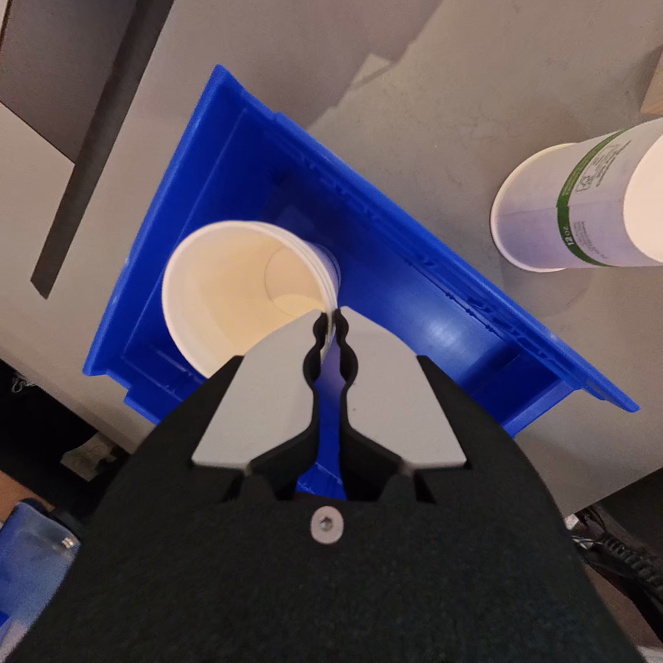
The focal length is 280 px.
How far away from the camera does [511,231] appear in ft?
0.67

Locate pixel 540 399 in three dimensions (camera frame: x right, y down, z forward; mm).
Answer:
(157, 51, 209)

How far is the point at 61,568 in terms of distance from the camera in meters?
0.26

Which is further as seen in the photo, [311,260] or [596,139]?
[596,139]

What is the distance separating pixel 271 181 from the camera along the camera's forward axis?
230mm

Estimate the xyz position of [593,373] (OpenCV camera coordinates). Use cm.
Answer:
(14.0, 2.2, 14.8)

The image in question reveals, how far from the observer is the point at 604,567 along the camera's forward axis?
3.626 feet

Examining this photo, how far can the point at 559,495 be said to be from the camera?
0.947ft

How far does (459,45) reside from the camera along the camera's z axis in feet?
0.63

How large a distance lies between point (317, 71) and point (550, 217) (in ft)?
0.64

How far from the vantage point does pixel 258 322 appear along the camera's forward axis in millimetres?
180

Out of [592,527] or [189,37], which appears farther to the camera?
[592,527]

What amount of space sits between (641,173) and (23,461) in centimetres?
59.5

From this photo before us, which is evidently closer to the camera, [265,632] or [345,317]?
[265,632]

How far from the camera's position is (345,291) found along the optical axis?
257mm

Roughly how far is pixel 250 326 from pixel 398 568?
0.15 metres

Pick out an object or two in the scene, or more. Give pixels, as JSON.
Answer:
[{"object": "blue bin", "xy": [358, 222]}]

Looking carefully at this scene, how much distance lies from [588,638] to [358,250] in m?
0.23
